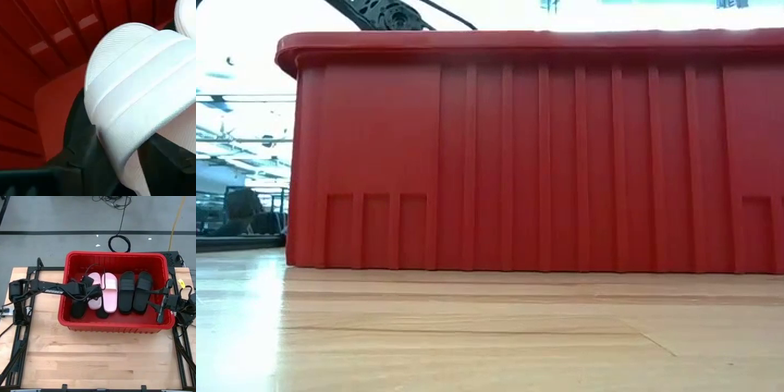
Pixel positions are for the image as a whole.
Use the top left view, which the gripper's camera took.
Question: left/right distance from the fingertips to the black slide at pixel (82, 136)
Answer: 18 mm to the left

